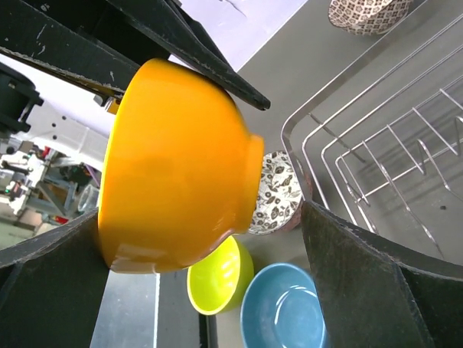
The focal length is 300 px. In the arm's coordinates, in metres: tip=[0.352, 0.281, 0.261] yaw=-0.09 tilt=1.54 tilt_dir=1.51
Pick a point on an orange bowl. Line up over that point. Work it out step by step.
Orange bowl: pixel (183, 162)
Going straight down, the gripper lands at: (398, 295)
Gap right in the picture ≈ 0.024 m (measured in the arm's xy plane; from this camera angle, the point appears left of the landing spot)
Gap up in the picture ≈ -0.004 m
Picture right, in the arm's axes = (cos(yaw), sin(yaw)) = (cos(-0.09), sin(-0.09)) = (0.996, -0.090)
Picture up, in the arm's axes = (-sin(yaw), cos(yaw)) = (0.090, 0.996)
Move = gap right × picture right + gap up × picture up = 0.024 × (0.996, -0.090) + (-0.004) × (0.090, 0.996) = (0.024, -0.006) m
Target = tip + move = (0.352, 0.281) + (0.024, -0.006) = (0.376, 0.275) m
Length of the move = √(0.024² + (-0.006)²) = 0.025 m
Already lined up (within 0.02 m)? 0.025 ≥ 0.02, so no
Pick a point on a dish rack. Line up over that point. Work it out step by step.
Dish rack: pixel (380, 150)
Going straight down, the gripper lands at: (398, 295)
Gap right in the picture ≈ 0.037 m (measured in the arm's xy plane; from this camera angle, the point appears left of the landing spot)
Gap up in the picture ≈ 0.157 m
Picture right, in the arm's axes = (cos(yaw), sin(yaw)) = (cos(-0.09), sin(-0.09)) = (0.996, -0.090)
Picture up, in the arm's axes = (-sin(yaw), cos(yaw)) = (0.090, 0.996)
Move = gap right × picture right + gap up × picture up = 0.037 × (0.996, -0.090) + 0.157 × (0.090, 0.996) = (0.051, 0.153) m
Target = tip + move = (0.352, 0.281) + (0.051, 0.153) = (0.403, 0.434) m
Length of the move = √(0.051² + 0.153²) = 0.161 m
Already lined up (within 0.02 m)? 0.161 ≥ 0.02, so no
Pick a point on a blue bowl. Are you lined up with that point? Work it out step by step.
Blue bowl: pixel (282, 316)
Going straight down, the gripper lands at: (398, 295)
Gap right in the picture ≈ -0.137 m
Gap up in the picture ≈ 0.003 m
Picture right, in the arm's axes = (cos(yaw), sin(yaw)) = (cos(-0.09), sin(-0.09)) = (0.996, -0.090)
Picture up, in the arm's axes = (-sin(yaw), cos(yaw)) = (0.090, 0.996)
Move = gap right × picture right + gap up × picture up = -0.137 × (0.996, -0.090) + 0.003 × (0.090, 0.996) = (-0.136, 0.015) m
Target = tip + move = (0.352, 0.281) + (-0.136, 0.015) = (0.216, 0.296) m
Length of the move = √((-0.136)² + 0.015²) = 0.137 m
Lined up (within 0.02 m)? 0.137 ≥ 0.02, so no
